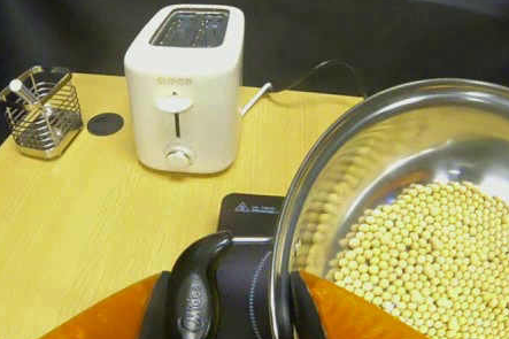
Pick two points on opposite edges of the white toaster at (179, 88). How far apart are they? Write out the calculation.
Physical size ≈ 11.3 cm
Edges: (128, 87), (239, 90)
Size in the image = sqrt((239 - 128)^2 + (90 - 87)^2) = 111 px
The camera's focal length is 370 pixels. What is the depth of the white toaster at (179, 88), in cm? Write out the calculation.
Depth = focal length * physical size / size in the image = 370 * 11.3 / 111 = 37.7 cm
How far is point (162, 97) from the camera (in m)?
0.356
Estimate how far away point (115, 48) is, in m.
0.633
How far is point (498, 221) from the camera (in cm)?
20.1
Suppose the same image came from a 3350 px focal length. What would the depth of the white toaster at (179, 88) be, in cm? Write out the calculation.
Depth = focal length * physical size / size in the image = 3350 * 11.3 / 111 = 341.0 cm
